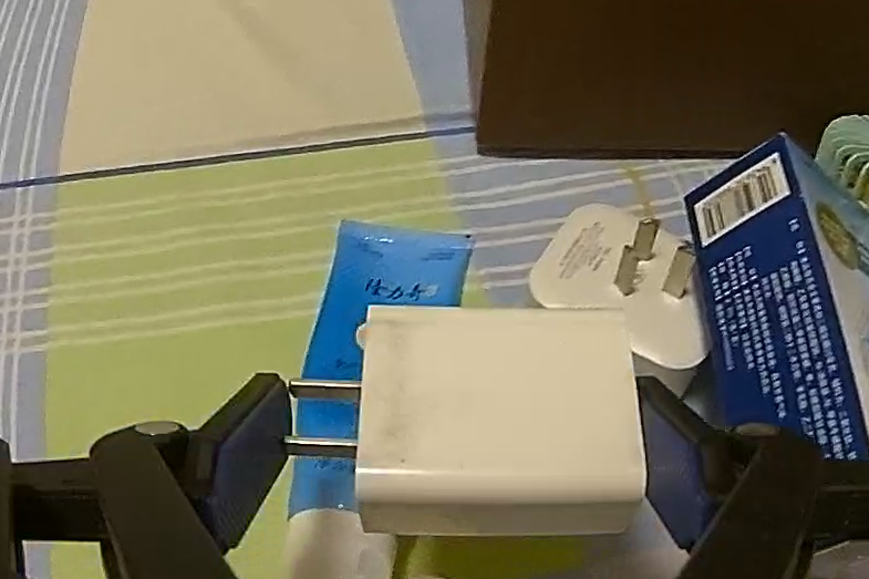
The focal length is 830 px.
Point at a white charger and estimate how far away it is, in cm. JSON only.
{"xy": [498, 423], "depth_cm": 13.6}
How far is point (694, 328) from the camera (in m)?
0.234
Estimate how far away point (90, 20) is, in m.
0.353
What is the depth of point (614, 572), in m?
0.208
